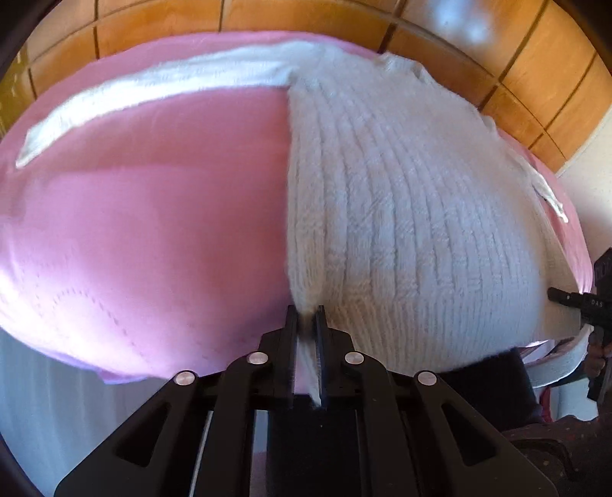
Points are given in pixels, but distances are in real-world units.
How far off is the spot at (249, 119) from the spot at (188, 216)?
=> Around 10.3cm
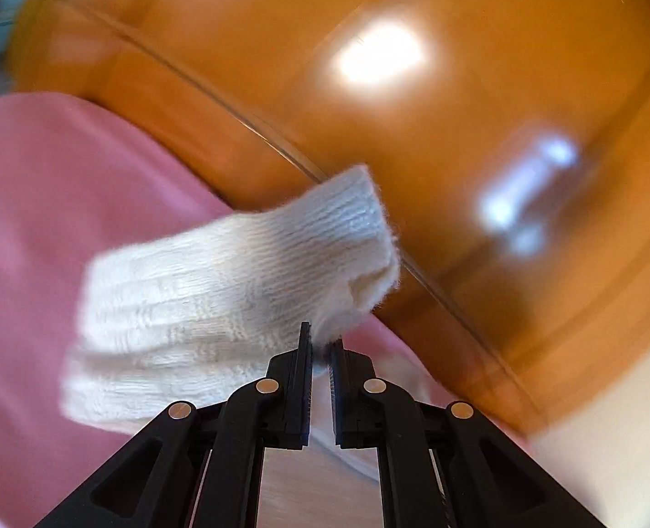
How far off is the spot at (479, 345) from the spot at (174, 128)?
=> Around 74.5cm
